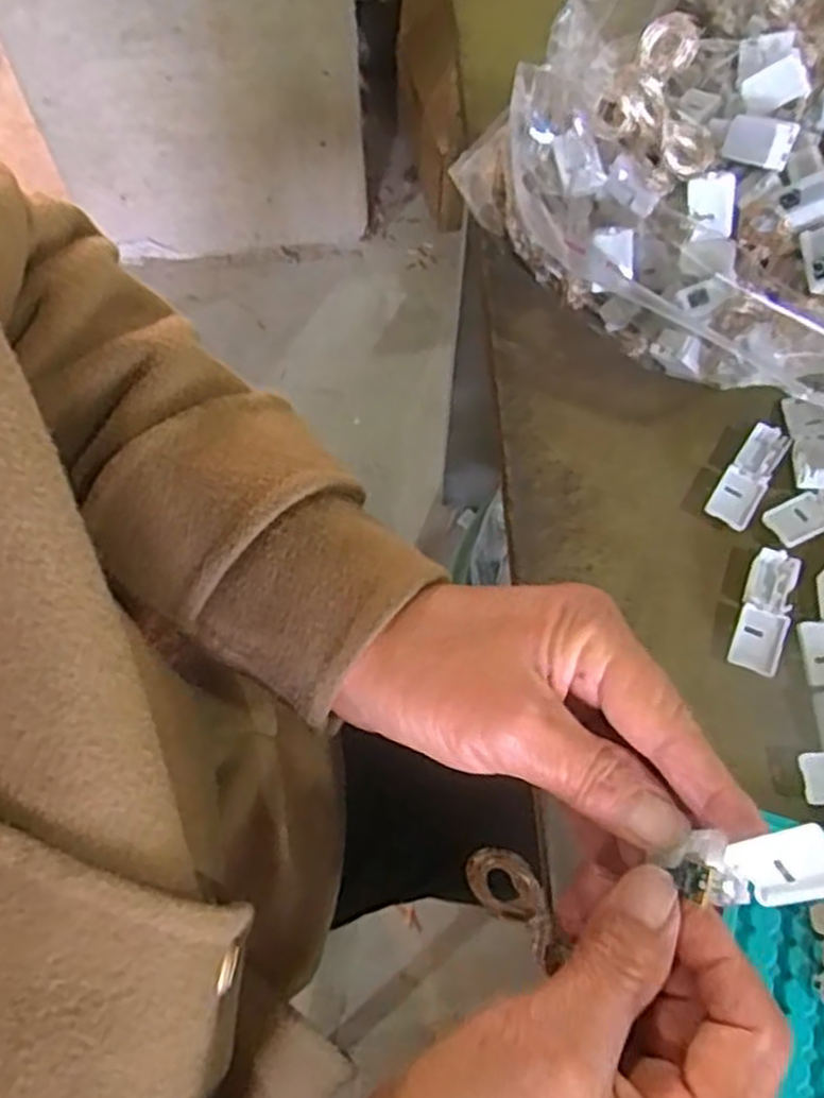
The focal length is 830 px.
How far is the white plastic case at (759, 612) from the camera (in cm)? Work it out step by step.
Opposite edges: (781, 550), (749, 671)
True span: about 5.4 cm
Apparent span = sqrt((781 - 749)^2 + (671 - 550)^2) = 125 px
Distance = focal length * true span / apparent span = 830 * 5.4 / 125 = 35.9 cm
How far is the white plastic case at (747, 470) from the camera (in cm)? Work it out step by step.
Opposite edges: (776, 426), (723, 524)
True span: about 5.1 cm
Apparent span = sqrt((776 - 723)^2 + (524 - 426)^2) = 111 px
Distance = focal length * true span / apparent span = 830 * 5.1 / 111 = 38.1 cm
